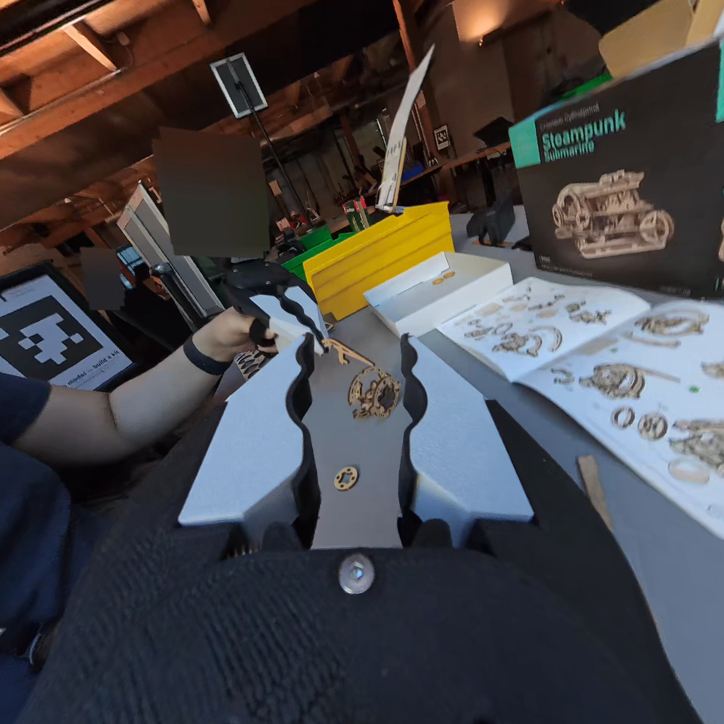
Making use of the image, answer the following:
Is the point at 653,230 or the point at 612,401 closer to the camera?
the point at 612,401

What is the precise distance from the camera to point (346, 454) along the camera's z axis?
0.285m

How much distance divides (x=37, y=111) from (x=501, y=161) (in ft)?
17.408

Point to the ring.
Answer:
(346, 478)

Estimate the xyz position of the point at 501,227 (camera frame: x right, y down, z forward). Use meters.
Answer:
(0.257, -0.246, 0.558)

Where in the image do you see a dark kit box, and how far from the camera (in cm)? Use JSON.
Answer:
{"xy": [626, 176], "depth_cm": 25.4}

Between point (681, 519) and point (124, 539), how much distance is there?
227 millimetres

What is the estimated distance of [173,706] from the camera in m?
0.038

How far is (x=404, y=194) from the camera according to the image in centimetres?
437.7

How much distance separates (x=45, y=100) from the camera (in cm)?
364.0

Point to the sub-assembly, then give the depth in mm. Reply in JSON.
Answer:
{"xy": [374, 394], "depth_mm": 288}

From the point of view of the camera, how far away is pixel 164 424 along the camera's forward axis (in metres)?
0.440

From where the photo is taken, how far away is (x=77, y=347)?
73.0 centimetres

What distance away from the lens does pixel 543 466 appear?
7.3 cm

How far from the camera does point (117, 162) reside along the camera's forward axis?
13.525 feet

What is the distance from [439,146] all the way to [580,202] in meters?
5.109

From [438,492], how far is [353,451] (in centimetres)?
22.6

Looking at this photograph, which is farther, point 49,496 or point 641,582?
point 49,496

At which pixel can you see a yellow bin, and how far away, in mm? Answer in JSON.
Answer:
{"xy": [384, 247], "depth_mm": 547}

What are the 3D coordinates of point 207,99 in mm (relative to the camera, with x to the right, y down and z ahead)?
(-2063, -3512, 4067)

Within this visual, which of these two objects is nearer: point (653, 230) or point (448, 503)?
point (448, 503)
